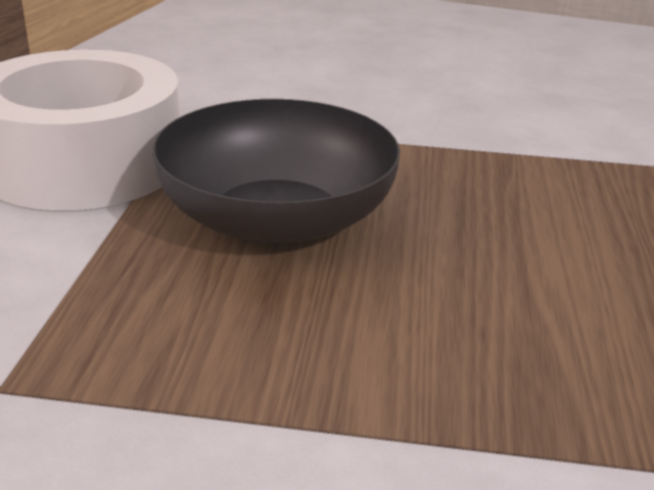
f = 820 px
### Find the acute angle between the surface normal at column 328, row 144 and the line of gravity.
about 53°

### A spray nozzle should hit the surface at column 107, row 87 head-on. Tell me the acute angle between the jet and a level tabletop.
about 0°

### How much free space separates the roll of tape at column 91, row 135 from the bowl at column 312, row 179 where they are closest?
about 0.7 cm

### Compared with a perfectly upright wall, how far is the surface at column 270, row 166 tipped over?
about 60°

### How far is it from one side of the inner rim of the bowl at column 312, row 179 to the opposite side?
about 12.0 cm

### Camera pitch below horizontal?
about 31°

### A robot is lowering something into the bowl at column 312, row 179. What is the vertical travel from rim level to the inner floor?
about 3.7 cm

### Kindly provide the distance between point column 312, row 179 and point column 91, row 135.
about 12.0 cm

